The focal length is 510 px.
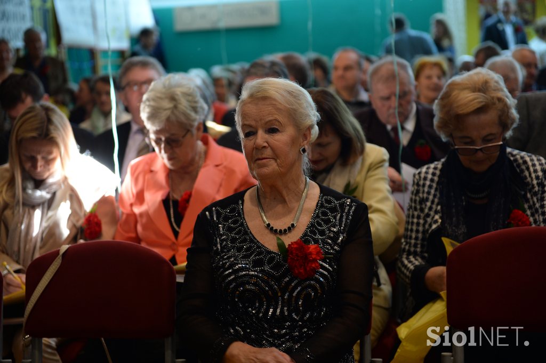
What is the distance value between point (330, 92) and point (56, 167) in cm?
148

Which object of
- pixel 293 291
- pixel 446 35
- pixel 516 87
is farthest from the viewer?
pixel 446 35

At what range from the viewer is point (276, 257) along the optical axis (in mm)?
1778

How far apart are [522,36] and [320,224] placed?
228 inches

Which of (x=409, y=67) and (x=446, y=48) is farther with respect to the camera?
(x=446, y=48)

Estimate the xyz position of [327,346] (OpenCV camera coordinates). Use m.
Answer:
(0.18, 0.54, 1.66)

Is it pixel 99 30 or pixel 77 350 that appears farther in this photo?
pixel 99 30

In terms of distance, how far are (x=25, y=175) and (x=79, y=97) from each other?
357cm

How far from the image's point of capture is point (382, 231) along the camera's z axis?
7.57ft

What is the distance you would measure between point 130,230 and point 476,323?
1.72 meters

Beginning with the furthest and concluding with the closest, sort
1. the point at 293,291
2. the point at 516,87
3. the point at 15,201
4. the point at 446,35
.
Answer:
the point at 446,35, the point at 516,87, the point at 15,201, the point at 293,291

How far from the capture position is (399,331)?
2.11 meters

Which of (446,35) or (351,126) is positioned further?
(446,35)

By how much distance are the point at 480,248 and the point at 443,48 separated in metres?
5.95

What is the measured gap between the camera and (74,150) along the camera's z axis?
2.72 metres

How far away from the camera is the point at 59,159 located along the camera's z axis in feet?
8.77

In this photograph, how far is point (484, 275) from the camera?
1802 millimetres

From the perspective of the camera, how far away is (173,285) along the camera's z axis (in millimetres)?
1927

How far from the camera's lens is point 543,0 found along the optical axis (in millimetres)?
6250

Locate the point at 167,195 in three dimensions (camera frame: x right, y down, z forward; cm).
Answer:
(-56, 8, 270)

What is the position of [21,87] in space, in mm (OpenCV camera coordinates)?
(-1773, -662, 3592)

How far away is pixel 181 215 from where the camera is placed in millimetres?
2635

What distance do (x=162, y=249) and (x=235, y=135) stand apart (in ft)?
3.30
